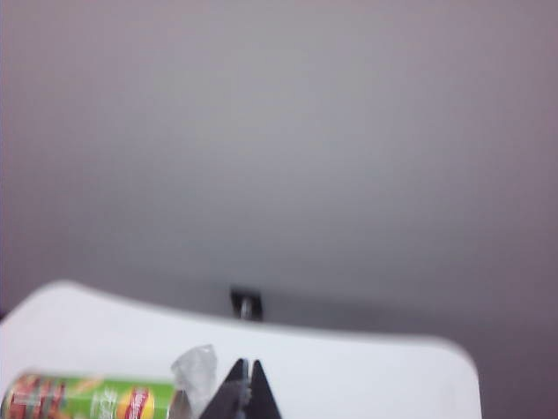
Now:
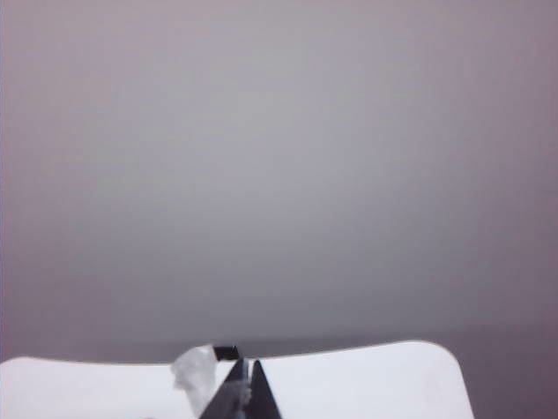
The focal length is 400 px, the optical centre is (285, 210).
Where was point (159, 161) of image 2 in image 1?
[211, 106]
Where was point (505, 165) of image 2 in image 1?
out of view
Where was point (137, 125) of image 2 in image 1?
[193, 66]
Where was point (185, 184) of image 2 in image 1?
[234, 133]
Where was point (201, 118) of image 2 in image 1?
[259, 68]
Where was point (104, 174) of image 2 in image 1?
[155, 110]
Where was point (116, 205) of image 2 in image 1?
[164, 142]
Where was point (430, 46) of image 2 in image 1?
[523, 24]
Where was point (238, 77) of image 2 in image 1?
[304, 29]
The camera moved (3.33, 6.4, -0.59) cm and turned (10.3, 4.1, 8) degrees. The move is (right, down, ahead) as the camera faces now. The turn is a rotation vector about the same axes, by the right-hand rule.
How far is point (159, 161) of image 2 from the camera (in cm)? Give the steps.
Same point in image 1: (211, 106)
Lens distortion: small
With the camera's turn undone = (211, 106) rotated by (-10.3, -4.1, -8) degrees = (175, 192)
Parallax in y = 192 − 161 = 31 px
Pixels from centre = 192 − 210 = -18 px
Depth = (focal length × move down − pixels from centre × move ahead) ÷ parallax = (400 × 6.4 − (-18) × (-0.59)) ÷ 31 = (2560 − 10.62) ÷ 31 = 2549.38 ÷ 31 = 82.2 cm
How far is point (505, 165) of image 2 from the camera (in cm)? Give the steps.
Same point in image 1: out of view, so can't triangulate
Estimated depth ≈ 70.5 cm
